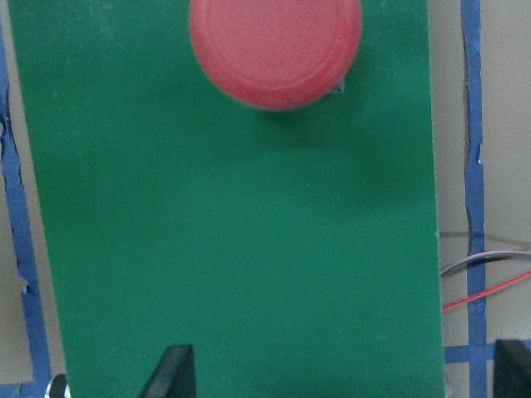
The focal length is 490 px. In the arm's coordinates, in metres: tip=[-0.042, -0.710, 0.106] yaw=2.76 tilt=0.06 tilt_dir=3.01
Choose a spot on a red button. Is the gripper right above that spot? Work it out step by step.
Red button: at (275, 11)
Spot straight below the gripper: (330, 316)
Gap right in the picture ≈ -0.019 m
Gap up in the picture ≈ 0.106 m
Picture right, in the arm's axes = (cos(yaw), sin(yaw)) = (cos(2.76), sin(2.76)) = (-0.928, 0.372)
Picture up, in the arm's axes = (-sin(yaw), cos(yaw)) = (-0.372, -0.928)
Move = gap right × picture right + gap up × picture up = -0.019 × (-0.928, 0.372) + 0.106 × (-0.372, -0.928) = (-0.022, -0.105) m
New position = tip + move = (-0.042, -0.710) + (-0.022, -0.105) = (-0.064, -0.815) m
Length of the move = √((-0.022)² + (-0.105)²) = 0.107 m
Lined up (within 0.02 m)? 0.107 ≥ 0.02, so no
